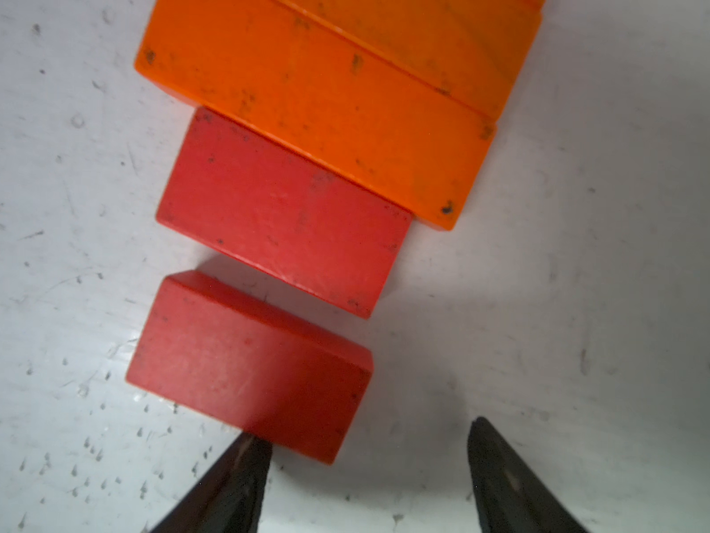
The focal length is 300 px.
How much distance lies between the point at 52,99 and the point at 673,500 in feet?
0.784

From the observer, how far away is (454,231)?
93 millimetres

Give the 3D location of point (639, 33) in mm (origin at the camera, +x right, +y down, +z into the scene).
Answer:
(89, -68, 88)

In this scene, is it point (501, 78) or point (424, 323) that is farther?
point (424, 323)

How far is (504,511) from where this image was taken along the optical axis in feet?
0.235

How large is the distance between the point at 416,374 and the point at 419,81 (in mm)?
81

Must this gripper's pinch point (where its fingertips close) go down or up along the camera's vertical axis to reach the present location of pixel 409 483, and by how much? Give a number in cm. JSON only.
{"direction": "down", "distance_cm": 2.0}

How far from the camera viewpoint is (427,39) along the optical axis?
0.075m

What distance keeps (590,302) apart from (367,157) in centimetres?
8.7

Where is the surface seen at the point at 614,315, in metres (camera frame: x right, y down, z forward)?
(0.088, 0.015, 0.097)

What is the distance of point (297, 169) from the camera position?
0.257 feet

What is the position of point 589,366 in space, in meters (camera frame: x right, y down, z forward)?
(0.081, 0.032, 0.098)

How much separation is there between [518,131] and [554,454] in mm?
103

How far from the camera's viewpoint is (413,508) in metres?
0.103

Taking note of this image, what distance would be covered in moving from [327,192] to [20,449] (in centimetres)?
12.3

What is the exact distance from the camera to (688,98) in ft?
0.294

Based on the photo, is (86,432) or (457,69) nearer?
(457,69)

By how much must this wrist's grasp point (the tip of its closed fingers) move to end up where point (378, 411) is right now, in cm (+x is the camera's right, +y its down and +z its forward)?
(0.2, -0.5, 0.4)

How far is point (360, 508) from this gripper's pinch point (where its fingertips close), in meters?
0.028

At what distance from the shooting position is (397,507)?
103 mm

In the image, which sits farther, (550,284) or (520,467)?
(550,284)

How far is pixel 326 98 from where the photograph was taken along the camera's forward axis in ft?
0.251

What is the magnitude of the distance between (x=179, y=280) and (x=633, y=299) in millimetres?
142

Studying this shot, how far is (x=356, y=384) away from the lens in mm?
83

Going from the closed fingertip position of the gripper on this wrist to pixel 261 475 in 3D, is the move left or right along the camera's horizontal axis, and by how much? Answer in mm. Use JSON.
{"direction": "left", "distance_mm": 33}
